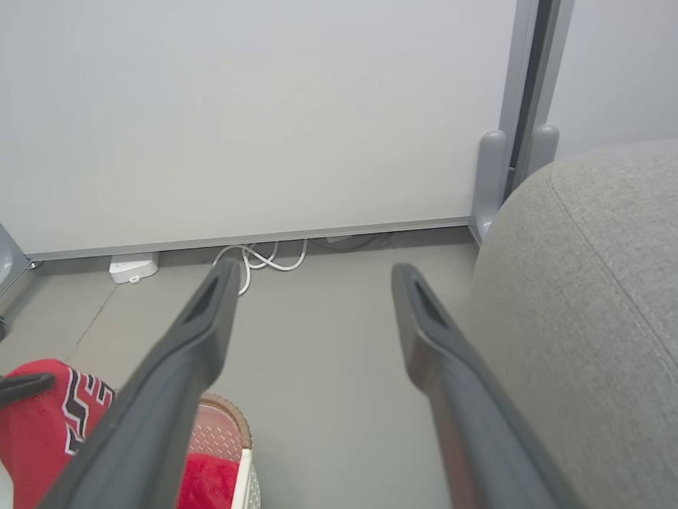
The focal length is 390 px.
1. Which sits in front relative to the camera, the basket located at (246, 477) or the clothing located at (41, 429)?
the clothing
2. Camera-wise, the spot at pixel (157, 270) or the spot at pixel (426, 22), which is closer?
the spot at pixel (426, 22)
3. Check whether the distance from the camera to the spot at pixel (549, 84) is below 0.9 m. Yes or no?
yes
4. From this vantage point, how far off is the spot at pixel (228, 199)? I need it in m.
0.690 m
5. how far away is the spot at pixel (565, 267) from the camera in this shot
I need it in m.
0.267 m
